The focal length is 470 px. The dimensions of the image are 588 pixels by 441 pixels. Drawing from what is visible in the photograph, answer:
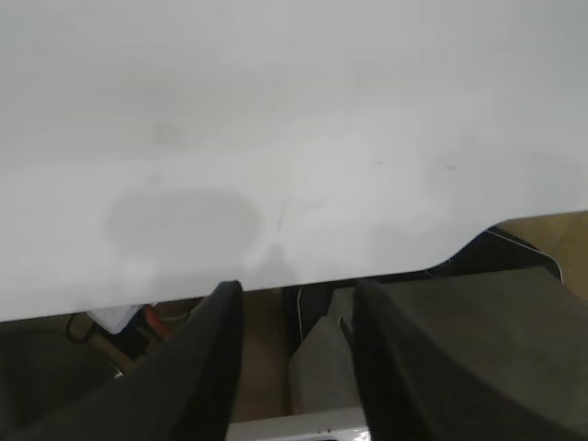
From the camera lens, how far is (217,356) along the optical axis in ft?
0.29

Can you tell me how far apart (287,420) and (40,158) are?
8.15 inches

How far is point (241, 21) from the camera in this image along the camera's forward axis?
0.29 meters

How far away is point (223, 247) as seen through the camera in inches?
11.48

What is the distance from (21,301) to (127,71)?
0.15m

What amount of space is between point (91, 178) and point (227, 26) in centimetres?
12.3

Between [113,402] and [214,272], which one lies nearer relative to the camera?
[113,402]

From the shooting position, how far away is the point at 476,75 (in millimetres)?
295

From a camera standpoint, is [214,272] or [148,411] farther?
[214,272]

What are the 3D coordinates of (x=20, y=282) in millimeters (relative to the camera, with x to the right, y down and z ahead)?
(-168, 45, 288)

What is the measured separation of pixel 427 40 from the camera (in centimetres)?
29.4

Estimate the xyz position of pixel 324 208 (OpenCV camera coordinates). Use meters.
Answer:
(0.015, 0.000, 0.294)

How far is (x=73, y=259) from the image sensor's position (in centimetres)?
28.9

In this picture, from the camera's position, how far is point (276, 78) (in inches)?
11.43

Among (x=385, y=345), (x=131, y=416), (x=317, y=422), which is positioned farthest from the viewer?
(x=317, y=422)

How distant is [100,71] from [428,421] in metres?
0.28

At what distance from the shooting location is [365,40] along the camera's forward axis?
0.29 m
